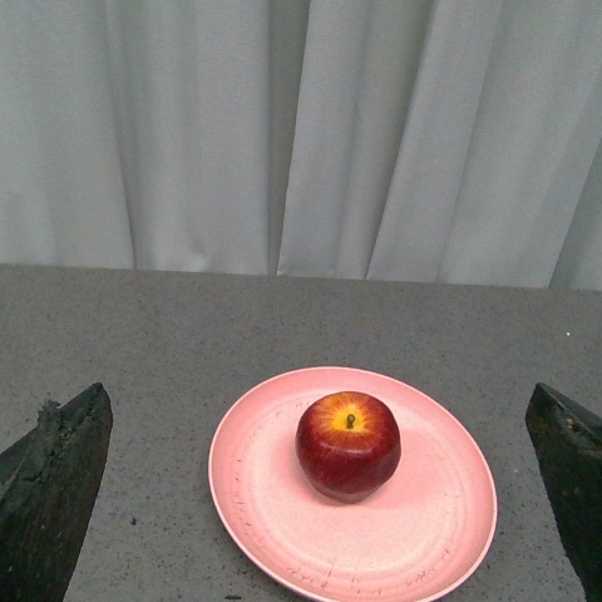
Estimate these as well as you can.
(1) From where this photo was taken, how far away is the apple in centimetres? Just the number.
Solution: 36.6
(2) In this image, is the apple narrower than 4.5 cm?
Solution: No.
